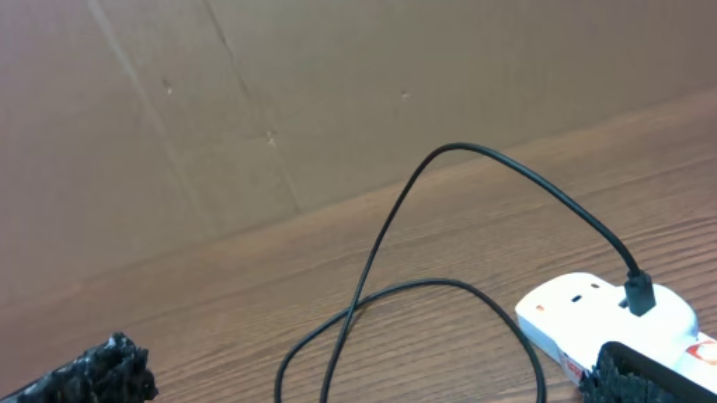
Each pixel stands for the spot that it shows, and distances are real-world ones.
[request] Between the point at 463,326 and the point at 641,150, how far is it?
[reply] about 11.9 in
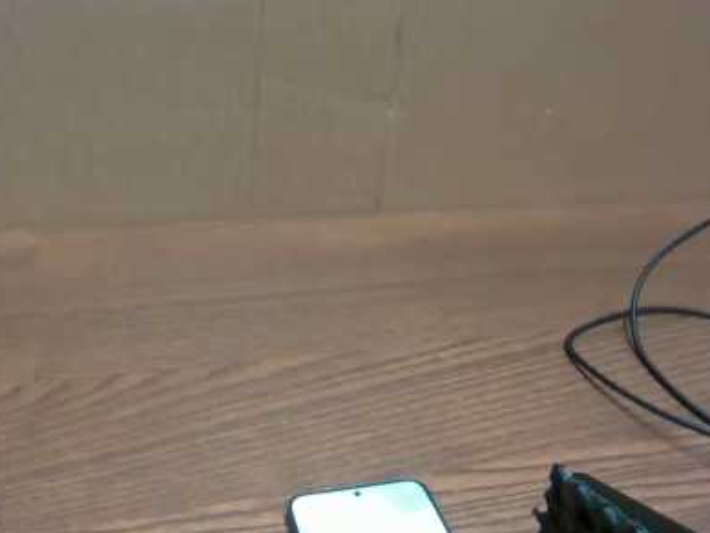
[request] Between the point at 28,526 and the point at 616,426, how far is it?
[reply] about 13.8 in
